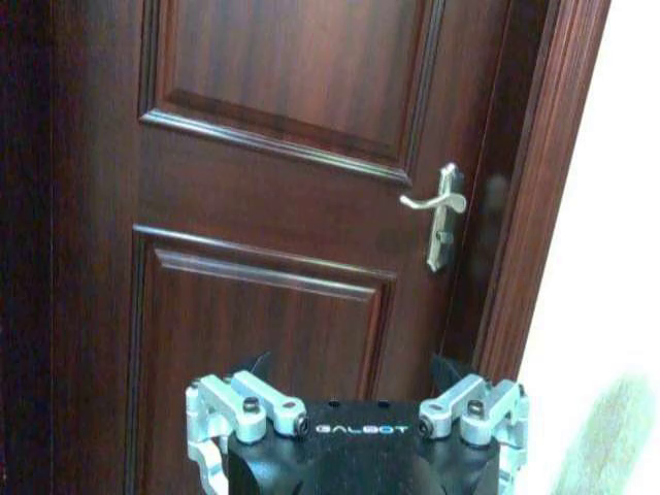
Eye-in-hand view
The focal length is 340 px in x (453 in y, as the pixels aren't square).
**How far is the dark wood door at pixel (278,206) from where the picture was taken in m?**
Looking through the camera, the dark wood door at pixel (278,206) is about 0.585 m away.

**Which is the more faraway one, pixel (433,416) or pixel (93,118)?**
Of pixel (433,416) and pixel (93,118), the one sitting further away is pixel (93,118).

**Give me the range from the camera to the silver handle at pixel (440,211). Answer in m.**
The distance from the camera to the silver handle at pixel (440,211) is 0.617 m.

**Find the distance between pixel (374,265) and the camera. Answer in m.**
The z-distance from the camera to pixel (374,265) is 0.631 m.

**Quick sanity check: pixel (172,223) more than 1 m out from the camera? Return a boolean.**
False

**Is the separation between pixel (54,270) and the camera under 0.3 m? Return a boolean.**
False

